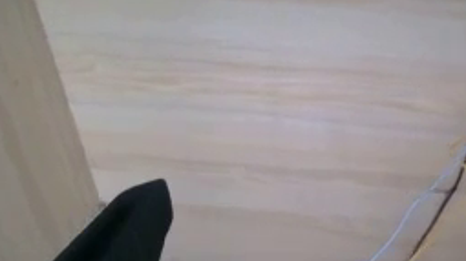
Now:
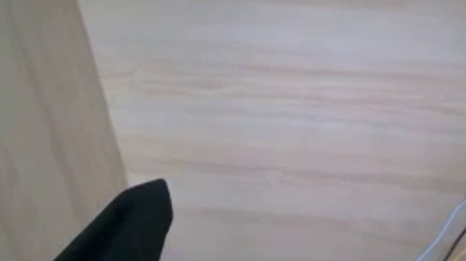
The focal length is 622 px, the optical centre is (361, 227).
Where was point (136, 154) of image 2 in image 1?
[99, 149]
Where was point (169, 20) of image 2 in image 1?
[124, 16]
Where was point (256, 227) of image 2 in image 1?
[222, 223]
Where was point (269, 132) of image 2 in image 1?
[230, 128]
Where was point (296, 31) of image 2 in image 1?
[252, 27]
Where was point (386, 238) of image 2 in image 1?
[352, 234]
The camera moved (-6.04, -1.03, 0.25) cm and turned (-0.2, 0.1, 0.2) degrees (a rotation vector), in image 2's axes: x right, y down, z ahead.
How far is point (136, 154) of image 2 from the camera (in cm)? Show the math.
In image 1: (99, 149)
Lens distortion: small
Corrected for the turn = (99, 149) rotated by (0.2, -0.1, -0.2) degrees = (97, 148)
Shift in x = 97 − 136 = -39 px
Pixels from centre = 97 − 361 = -264 px
Depth = (focal length × move right − pixels from centre × move ahead) / shift = (622 × (-6.04) − (-264) × 0.25) / (-39) = (-3756.88 − (-66)) / (-39) = -3690.88 / (-39) = 94.6 cm
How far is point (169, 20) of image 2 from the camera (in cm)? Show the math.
In image 1: (124, 16)
Lens distortion: small
Corrected for the turn = (124, 16) rotated by (0.2, -0.1, -0.2) degrees = (122, 14)
Shift in x = 122 − 169 = -47 px
Pixels from centre = 122 − 361 = -239 px
Depth = (focal length × move right − pixels from centre × move ahead) / shift = (622 × (-6.04) − (-239) × 0.25) / (-47) = (-3756.88 − (-59.75)) / (-47) = -3697.13 / (-47) = 78.7 cm
